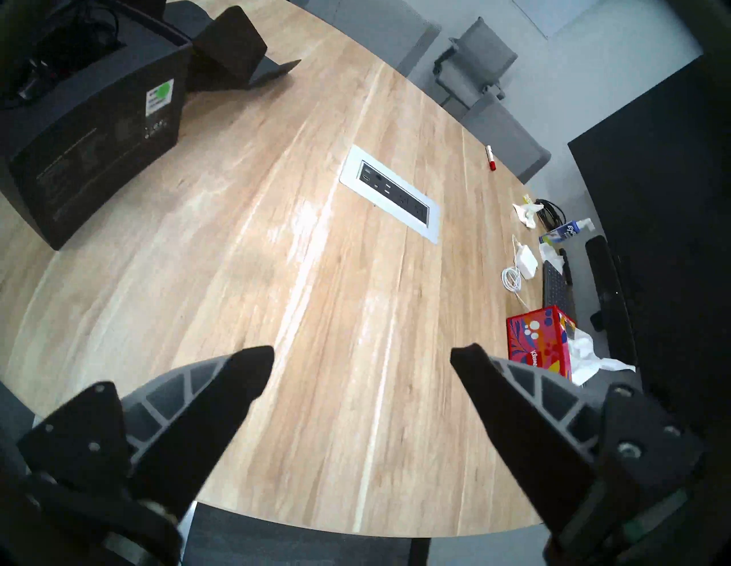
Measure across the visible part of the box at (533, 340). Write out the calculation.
Actual size ≈ 12.5 cm
Edge pixels: (507, 338), (567, 343)
Size in the image = √((567 - 507)² + (343 - 338)²) = 60 px
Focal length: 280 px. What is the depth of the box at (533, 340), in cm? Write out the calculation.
Distance = focal length × actual size / size in the image = 280 × 12.5 / 60 = 58.3 cm
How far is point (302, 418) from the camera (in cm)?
31.7
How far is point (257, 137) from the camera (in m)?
0.427
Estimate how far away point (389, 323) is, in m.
0.441
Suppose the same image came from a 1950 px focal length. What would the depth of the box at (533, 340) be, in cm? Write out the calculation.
Distance = focal length × actual size / size in the image = 1950 × 12.5 / 60 = 406.2 cm
